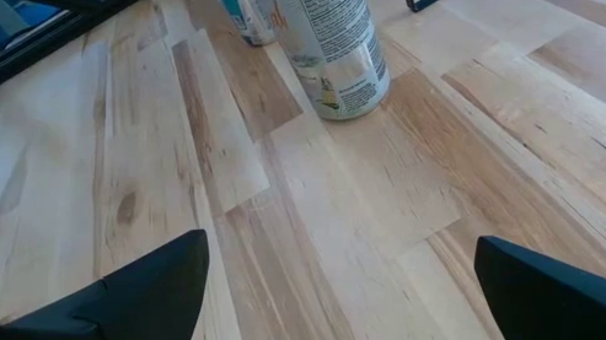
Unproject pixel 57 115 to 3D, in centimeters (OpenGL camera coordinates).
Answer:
(-28.8, 6.3, -47.3)

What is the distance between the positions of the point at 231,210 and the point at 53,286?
14.6 centimetres

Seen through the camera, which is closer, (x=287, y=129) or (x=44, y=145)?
(x=287, y=129)

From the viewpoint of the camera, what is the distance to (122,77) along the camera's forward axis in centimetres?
46.5

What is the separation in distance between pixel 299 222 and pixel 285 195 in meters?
0.024

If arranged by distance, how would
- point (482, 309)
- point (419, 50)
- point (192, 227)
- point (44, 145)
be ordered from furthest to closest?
point (44, 145), point (419, 50), point (192, 227), point (482, 309)

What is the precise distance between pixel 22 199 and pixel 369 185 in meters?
0.340

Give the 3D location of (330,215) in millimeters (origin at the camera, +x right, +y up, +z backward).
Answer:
(16, -26, -227)

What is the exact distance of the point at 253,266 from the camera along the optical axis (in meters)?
0.226

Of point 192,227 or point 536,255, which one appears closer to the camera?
point 536,255

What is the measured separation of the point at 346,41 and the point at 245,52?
185mm

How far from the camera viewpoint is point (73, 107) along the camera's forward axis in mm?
471

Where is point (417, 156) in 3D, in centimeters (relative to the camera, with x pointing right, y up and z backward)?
(6.6, 0.8, -22.9)

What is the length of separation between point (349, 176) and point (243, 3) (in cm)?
20.6

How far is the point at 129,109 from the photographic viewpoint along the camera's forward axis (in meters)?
0.410

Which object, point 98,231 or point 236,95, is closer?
point 98,231

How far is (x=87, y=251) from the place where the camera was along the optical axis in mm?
295

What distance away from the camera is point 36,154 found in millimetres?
429

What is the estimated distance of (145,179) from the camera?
0.321m

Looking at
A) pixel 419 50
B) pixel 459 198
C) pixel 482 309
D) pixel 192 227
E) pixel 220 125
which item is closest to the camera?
pixel 482 309

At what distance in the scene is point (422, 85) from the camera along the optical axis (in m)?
0.264

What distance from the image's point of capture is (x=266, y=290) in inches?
8.35

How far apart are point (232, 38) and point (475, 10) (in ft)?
0.775
